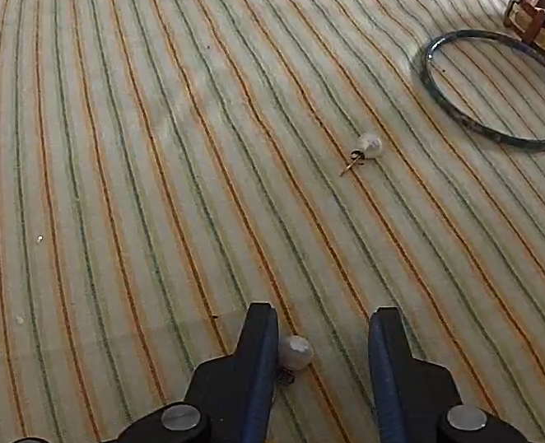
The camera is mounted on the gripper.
depth from camera for the spot at (41, 11)
[A] 213mm
[B] 2047mm
[C] 453mm
[D] 963mm
A
Give me the direct distance from the spot at (204, 206) to the spot at (529, 261).
[A] 51mm
[B] 100mm
B
Which is farther from the spot the photo was taken from, the spot at (216, 36) or the spot at (30, 408)?
[A] the spot at (30, 408)
[B] the spot at (216, 36)
B
Does the spot at (104, 86) or the spot at (205, 182) sit farther from the camera?
[A] the spot at (205, 182)
[B] the spot at (104, 86)
B
Can you tell how far the spot at (204, 206) is from the camera?
[A] 150mm
[B] 278mm
[C] 514mm
[D] 951mm
A
